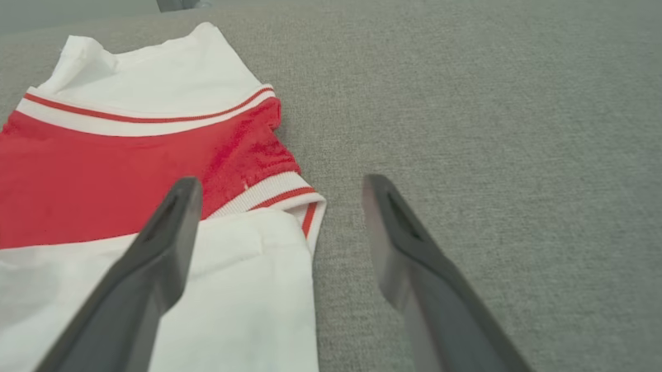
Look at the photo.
please estimate depth for the point at <593, 293>
(in m) Round it. Answer in JSON.
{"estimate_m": 0.17}

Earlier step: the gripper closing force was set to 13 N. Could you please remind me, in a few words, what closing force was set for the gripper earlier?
It was 13 N.

Of the jersey at <224, 157> and the point at <201, 322>, which has the smaller depth? Answer in JSON.
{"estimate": "point at <201, 322>"}

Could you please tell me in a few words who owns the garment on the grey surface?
I can't tell from the photo.

Range to the point at <610, 132> in m? Round it. Answer in JSON.
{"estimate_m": 0.22}

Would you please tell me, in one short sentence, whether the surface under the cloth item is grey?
Yes, the surface is grey.

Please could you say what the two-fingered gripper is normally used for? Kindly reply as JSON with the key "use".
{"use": "grasping and holding objects"}

